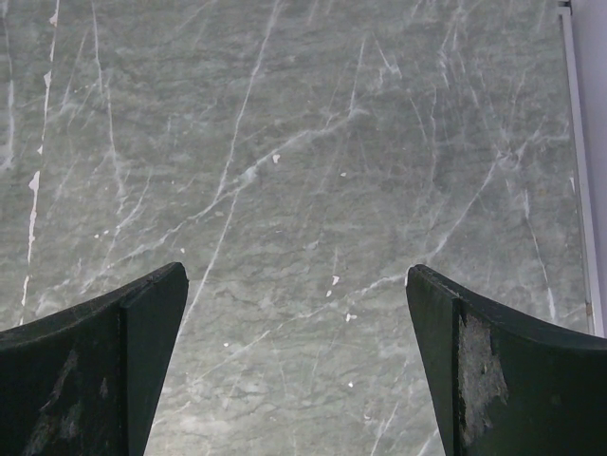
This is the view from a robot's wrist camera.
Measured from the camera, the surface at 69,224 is 39.5 cm away.
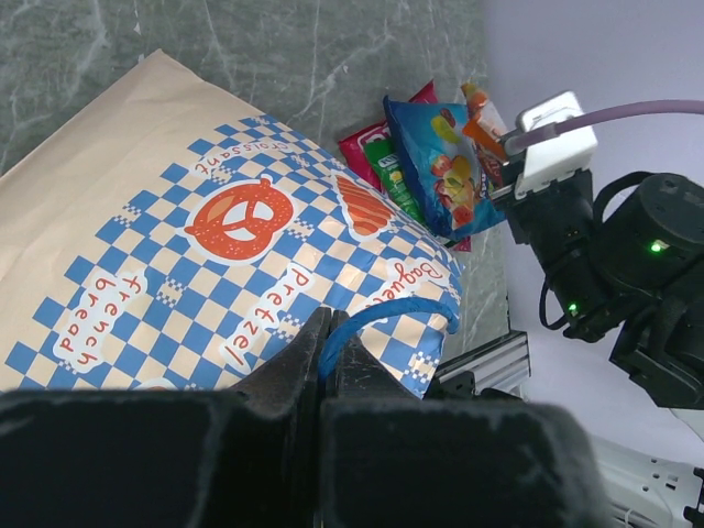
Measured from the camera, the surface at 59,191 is 22.9 cm away.
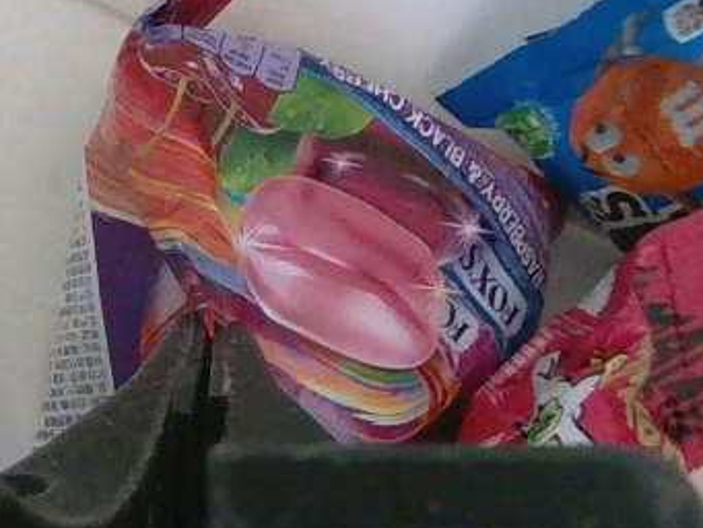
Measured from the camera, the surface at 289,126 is 16.7 cm away.
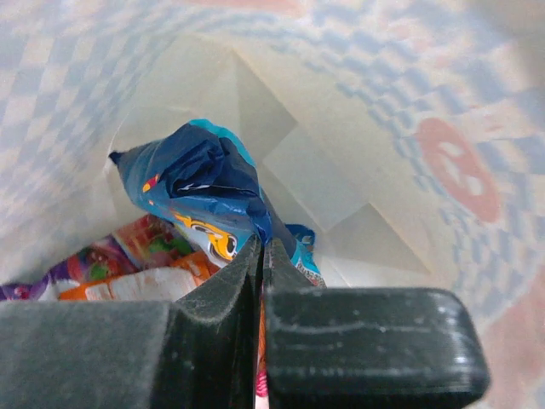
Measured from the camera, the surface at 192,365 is 4.1 cm away.
